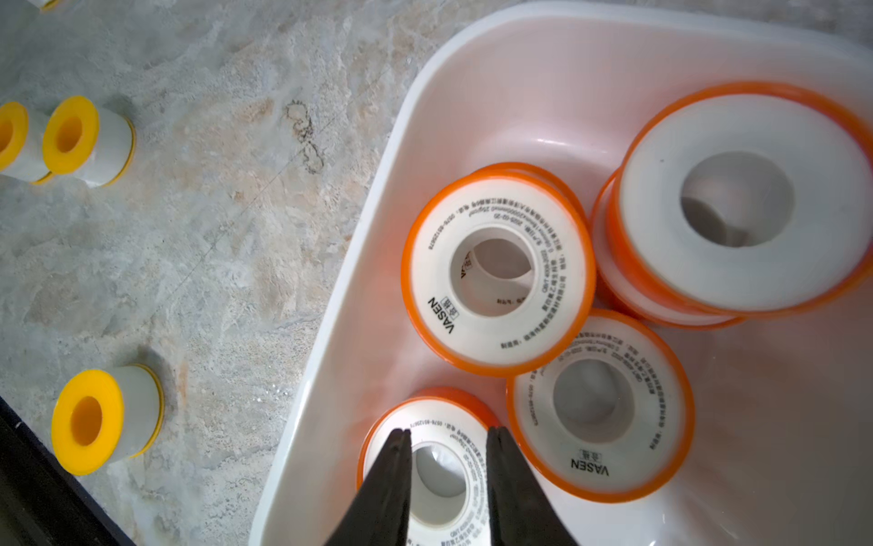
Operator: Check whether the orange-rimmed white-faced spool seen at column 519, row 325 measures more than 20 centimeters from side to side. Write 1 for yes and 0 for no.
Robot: 0
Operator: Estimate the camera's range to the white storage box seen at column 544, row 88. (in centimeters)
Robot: 13.1 centimeters.
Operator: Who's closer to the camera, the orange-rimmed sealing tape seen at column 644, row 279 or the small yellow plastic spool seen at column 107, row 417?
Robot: The orange-rimmed sealing tape.
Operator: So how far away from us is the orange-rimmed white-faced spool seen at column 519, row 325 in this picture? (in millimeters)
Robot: 109 millimeters.
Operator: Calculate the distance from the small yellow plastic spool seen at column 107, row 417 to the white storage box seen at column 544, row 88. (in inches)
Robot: 11.8 inches.
